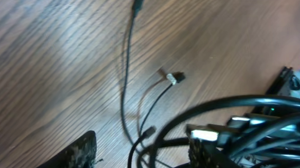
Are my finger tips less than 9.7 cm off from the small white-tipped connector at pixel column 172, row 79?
no
